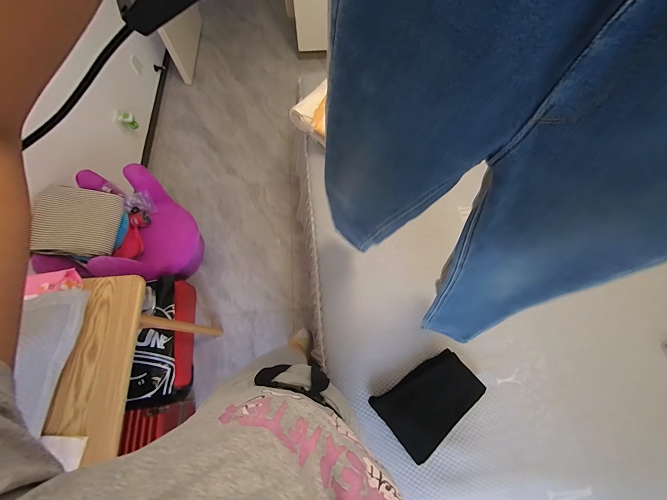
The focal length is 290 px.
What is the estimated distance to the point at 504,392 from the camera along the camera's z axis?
0.829m

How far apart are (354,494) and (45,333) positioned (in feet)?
2.368

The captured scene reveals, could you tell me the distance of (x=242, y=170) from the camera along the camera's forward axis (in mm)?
1755

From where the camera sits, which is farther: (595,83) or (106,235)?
(106,235)

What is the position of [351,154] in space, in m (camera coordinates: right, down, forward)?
(0.026, -0.142, 0.426)

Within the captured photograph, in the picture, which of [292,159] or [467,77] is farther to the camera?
[292,159]

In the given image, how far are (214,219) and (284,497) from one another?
1512 mm

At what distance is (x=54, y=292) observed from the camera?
2.170 ft

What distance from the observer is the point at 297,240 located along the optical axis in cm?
156.7

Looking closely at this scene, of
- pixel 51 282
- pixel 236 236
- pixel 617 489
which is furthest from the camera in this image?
pixel 236 236

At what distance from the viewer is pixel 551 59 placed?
0.213 m

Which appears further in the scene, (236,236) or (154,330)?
(236,236)

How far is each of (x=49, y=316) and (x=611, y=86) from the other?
0.936 m

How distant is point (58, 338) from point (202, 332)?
740 mm

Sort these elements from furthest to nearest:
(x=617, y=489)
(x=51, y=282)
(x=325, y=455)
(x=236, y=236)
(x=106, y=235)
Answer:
(x=236, y=236), (x=106, y=235), (x=617, y=489), (x=51, y=282), (x=325, y=455)

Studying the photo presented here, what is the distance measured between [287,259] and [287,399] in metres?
1.227

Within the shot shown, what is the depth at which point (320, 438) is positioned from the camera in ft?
0.786

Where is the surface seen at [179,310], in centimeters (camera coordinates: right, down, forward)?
(-63.5, 25.0, 118.1)

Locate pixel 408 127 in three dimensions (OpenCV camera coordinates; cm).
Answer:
(8.4, -13.8, 32.2)

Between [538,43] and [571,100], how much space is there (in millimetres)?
54

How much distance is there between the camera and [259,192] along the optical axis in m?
1.681

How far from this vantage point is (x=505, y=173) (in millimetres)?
296

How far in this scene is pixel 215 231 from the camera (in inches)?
60.12
